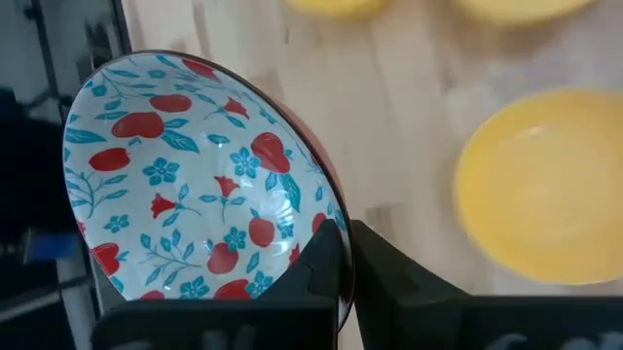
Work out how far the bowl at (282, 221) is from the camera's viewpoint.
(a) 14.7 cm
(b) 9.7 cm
a

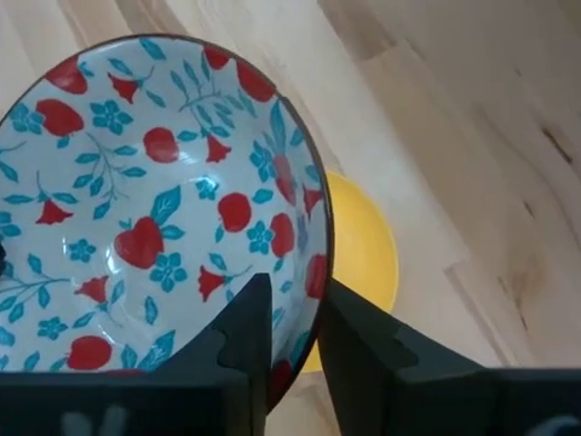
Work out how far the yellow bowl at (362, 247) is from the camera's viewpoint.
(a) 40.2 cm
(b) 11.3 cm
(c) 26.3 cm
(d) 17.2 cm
c

